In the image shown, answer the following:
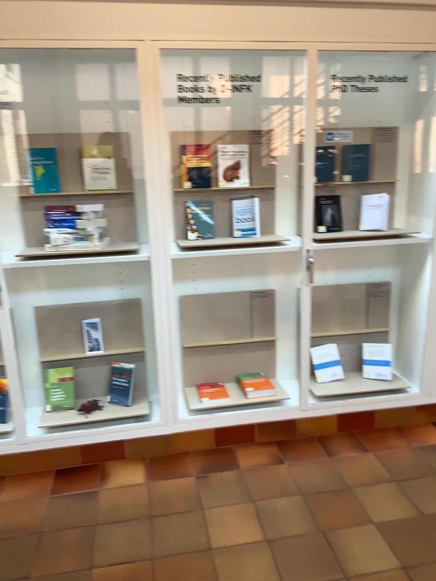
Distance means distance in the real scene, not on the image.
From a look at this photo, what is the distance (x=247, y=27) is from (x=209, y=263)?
129cm

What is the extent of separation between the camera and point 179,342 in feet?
9.77

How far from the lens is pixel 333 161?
286 cm

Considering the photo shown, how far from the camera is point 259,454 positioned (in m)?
2.70

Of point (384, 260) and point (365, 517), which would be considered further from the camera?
point (384, 260)

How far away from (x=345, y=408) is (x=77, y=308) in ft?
5.63

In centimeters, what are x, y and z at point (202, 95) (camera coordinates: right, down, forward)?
(-8, -106, 270)

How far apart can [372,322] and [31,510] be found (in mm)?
2262

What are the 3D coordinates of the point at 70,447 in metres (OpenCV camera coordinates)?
(-0.80, 0.89, 2.64)

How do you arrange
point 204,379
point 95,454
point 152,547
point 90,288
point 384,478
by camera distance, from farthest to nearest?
1. point 204,379
2. point 90,288
3. point 95,454
4. point 384,478
5. point 152,547

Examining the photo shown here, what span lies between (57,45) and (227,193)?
1146 millimetres

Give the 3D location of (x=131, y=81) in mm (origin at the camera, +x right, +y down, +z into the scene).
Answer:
(-458, -1088, 2594)

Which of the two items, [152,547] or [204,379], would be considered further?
[204,379]

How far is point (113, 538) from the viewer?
213cm

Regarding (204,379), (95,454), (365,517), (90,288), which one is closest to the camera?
(365,517)

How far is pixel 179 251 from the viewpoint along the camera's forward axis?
8.55ft

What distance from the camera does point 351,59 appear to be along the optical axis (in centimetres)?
280

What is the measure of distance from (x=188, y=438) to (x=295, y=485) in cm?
66

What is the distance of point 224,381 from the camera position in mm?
3066

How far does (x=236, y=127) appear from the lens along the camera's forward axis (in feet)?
9.08

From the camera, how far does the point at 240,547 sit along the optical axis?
6.76 ft

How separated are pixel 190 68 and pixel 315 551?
2.46 meters

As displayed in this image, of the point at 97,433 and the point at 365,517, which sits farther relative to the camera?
the point at 97,433
